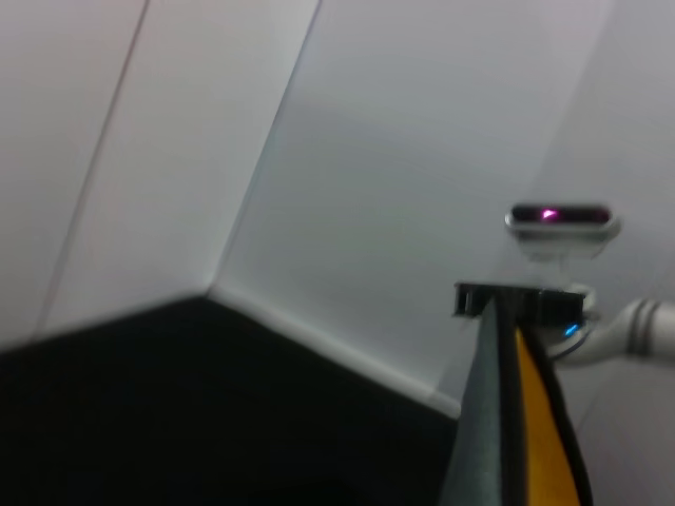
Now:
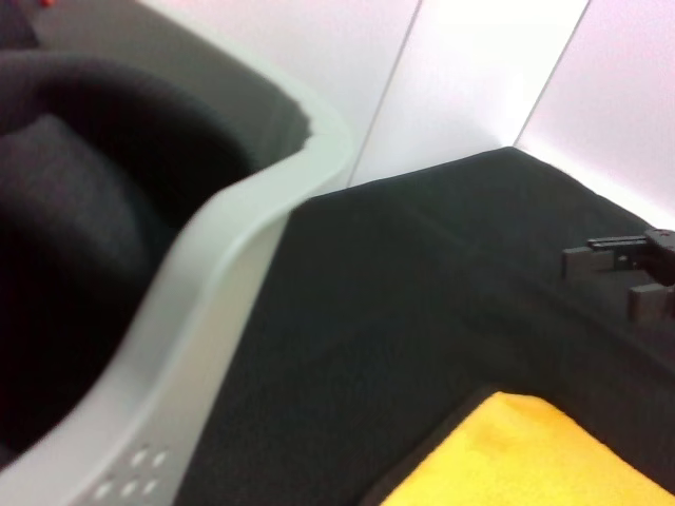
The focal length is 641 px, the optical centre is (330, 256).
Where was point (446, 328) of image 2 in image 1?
[116, 457]
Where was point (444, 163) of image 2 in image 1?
[141, 309]
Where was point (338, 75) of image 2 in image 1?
[16, 244]
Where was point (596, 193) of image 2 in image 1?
[279, 324]
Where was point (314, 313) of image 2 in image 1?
out of view
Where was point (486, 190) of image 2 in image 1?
[179, 330]
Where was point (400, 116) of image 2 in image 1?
[88, 273]
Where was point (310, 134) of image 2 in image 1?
out of view
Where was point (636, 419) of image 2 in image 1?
out of view
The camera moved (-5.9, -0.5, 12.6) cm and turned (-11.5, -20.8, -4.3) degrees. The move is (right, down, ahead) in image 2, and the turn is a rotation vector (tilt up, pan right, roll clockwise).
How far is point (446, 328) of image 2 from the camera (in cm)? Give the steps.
Match in image 1: (116, 457)
Lens distortion: small
With the camera's turn undone = (116, 457) rotated by (11.5, 20.8, 4.3) degrees = (352, 308)
Parallax in x = 352 - 446 = -94 px
Pixels from centre = 352 - 330 = 22 px
Depth = (focal length * move right - pixels from centre * move ahead) / parallax = (641 * (-5.9) - 22 * 12.6) / (-94) = (-3781.9 - 277.2) / (-94) = -4059.1 / (-94) = 43.2 cm
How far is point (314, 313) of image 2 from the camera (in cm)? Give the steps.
Match in image 1: out of view, so can't triangulate
Depth ~ 40.8 cm
